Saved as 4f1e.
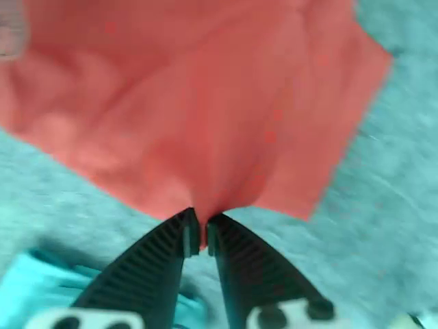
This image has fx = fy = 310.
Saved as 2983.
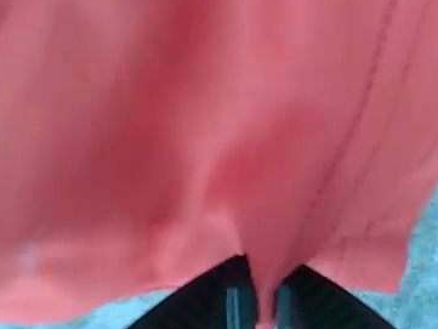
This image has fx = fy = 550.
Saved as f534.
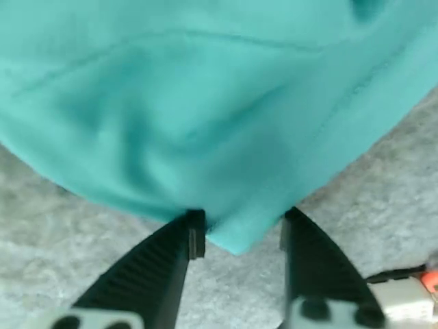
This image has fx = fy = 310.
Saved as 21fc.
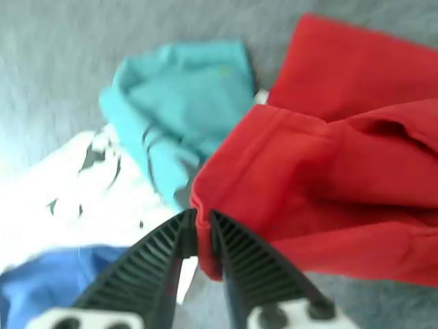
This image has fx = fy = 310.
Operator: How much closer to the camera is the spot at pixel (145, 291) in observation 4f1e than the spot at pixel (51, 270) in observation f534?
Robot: 3.1 centimetres
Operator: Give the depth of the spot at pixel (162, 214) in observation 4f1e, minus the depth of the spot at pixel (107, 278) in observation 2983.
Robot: 5.0 centimetres
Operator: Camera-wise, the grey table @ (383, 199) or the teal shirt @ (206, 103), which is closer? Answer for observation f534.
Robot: the teal shirt
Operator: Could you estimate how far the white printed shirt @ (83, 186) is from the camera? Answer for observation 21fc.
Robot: 28.3 centimetres
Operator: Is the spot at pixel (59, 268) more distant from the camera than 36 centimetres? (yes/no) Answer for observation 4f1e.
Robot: no
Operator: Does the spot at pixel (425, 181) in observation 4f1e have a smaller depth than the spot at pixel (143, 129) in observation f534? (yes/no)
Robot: no
